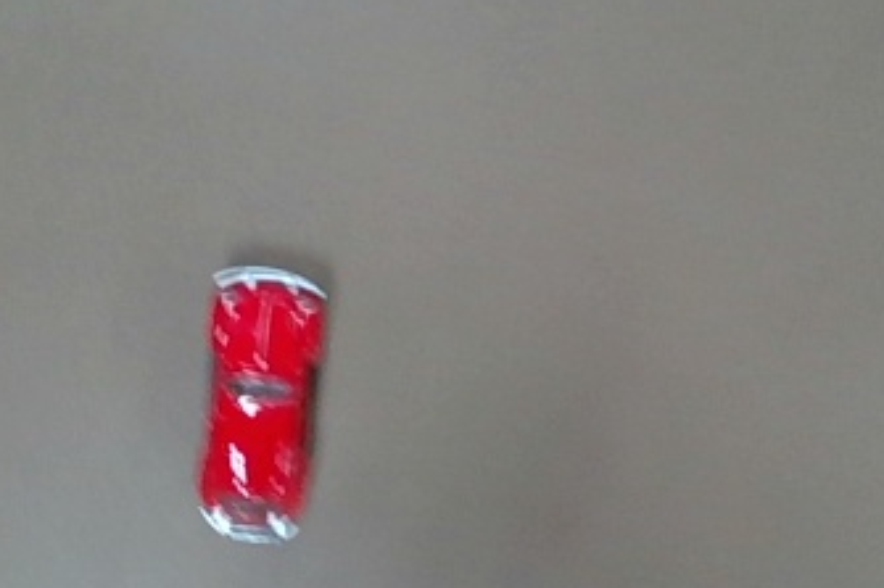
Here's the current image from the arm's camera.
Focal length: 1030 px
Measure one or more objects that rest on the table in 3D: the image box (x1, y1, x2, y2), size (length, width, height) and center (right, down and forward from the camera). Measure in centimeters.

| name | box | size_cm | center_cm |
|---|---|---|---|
| red toy car | [198, 266, 327, 543] | [11.8, 4.5, 2.2] | [-7.5, 4.8, 42.2] |

